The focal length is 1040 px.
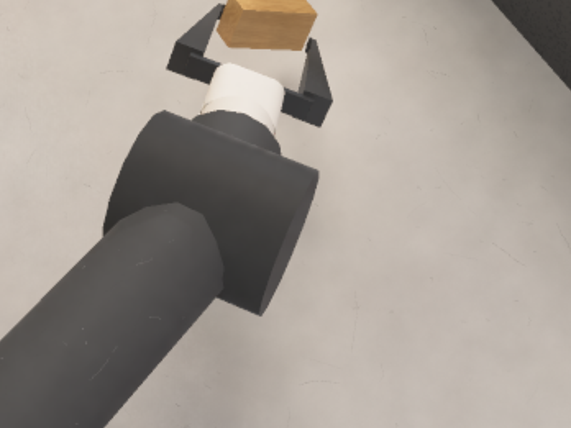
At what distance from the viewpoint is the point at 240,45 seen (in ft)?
3.107

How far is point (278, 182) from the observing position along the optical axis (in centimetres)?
67.4

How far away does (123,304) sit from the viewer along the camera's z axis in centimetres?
61.7

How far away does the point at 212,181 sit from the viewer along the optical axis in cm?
66.9

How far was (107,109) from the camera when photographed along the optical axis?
3.311 feet

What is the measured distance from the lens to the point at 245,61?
103.9 centimetres

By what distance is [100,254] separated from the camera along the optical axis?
2.102ft
